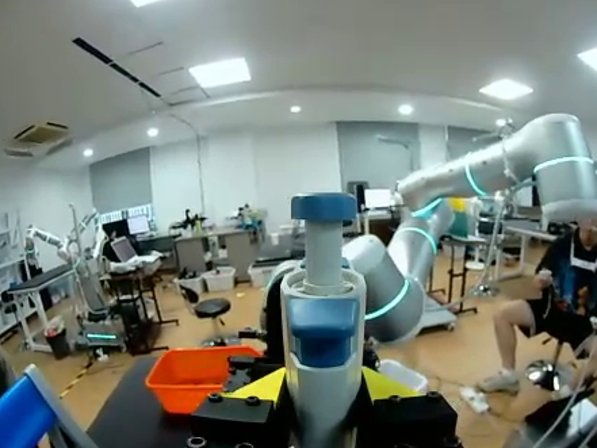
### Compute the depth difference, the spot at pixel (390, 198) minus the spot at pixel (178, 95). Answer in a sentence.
It's 211 cm farther away.

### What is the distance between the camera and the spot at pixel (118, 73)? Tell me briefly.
217 cm or so.

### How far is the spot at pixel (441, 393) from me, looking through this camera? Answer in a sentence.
The camera is 134 cm from the spot at pixel (441, 393).

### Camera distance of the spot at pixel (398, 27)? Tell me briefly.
Somewhere near 204 cm.

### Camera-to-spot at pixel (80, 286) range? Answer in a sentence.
The camera is 223 cm from the spot at pixel (80, 286).

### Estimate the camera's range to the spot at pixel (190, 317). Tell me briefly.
About 288 cm.

